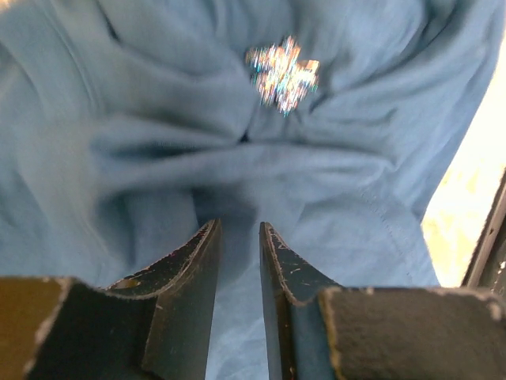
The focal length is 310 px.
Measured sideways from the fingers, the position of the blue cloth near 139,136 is 3.6 cm left.
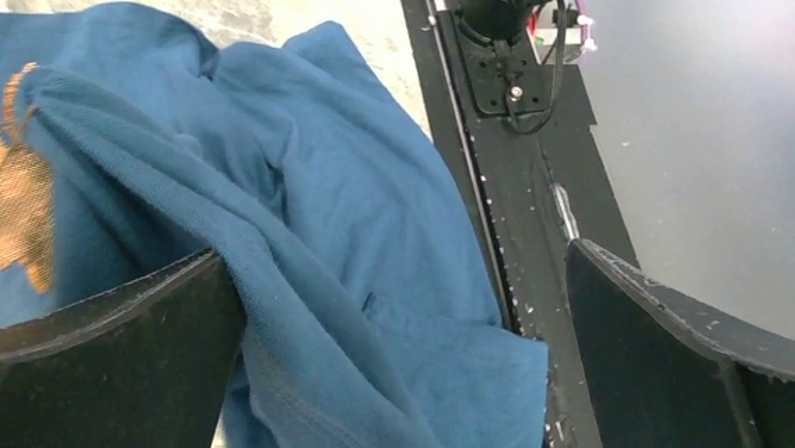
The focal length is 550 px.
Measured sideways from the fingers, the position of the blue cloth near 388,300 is 2.6 cm left.
